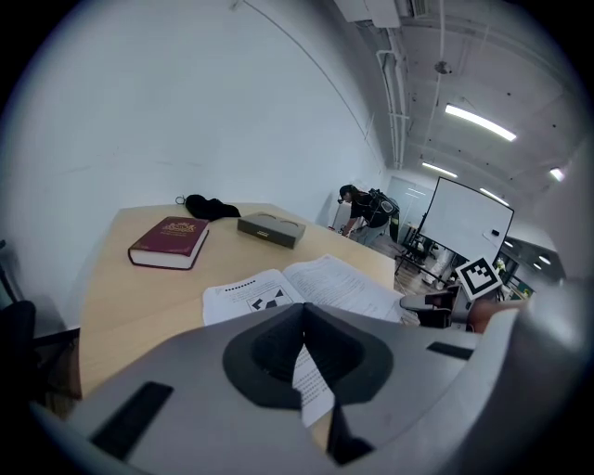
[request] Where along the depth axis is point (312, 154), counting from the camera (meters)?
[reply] Estimated at 1.303 m.
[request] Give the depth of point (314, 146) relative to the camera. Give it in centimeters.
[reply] Depth: 126.9 cm.
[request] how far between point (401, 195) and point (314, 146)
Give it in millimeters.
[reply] I'd say 4786 mm.
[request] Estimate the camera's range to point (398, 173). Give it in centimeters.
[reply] 434.6 cm or so.
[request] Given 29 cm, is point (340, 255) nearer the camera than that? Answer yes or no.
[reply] No
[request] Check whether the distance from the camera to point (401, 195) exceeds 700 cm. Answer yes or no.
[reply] No
